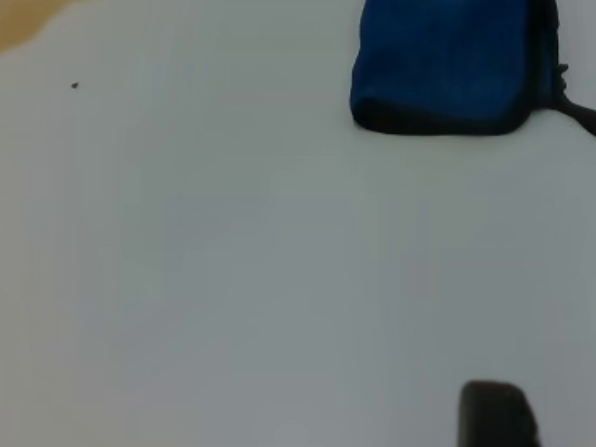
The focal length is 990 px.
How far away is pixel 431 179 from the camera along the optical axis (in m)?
0.55

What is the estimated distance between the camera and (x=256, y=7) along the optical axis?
0.62m

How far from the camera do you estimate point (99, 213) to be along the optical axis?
1.809ft

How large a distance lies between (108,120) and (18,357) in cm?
14.9

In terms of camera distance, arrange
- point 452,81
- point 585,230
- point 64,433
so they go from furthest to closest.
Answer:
point 452,81, point 585,230, point 64,433

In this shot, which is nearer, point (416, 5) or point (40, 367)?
point (40, 367)

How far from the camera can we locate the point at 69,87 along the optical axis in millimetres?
596

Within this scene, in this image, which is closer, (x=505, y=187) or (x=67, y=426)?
(x=67, y=426)

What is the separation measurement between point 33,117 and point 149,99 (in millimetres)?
68

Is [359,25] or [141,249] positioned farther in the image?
[359,25]

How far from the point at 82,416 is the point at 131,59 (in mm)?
223

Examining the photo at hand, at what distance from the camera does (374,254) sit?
0.53 m

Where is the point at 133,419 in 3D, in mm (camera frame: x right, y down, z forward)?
(-80, 95, 492)

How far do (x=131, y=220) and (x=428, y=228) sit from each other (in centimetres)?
16.1

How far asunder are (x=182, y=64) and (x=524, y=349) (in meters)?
0.26

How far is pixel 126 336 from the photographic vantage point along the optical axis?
20.24 inches

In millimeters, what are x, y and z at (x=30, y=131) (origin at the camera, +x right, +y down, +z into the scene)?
(-155, -53, 581)

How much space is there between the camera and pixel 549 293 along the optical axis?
51.1cm

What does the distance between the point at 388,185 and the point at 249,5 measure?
0.520 feet

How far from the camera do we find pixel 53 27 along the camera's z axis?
620 millimetres

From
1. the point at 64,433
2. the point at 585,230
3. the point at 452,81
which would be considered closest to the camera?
the point at 64,433

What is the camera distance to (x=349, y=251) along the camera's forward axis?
0.53m

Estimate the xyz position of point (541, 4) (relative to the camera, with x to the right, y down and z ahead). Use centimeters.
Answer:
(14.5, -13.1, 58.7)
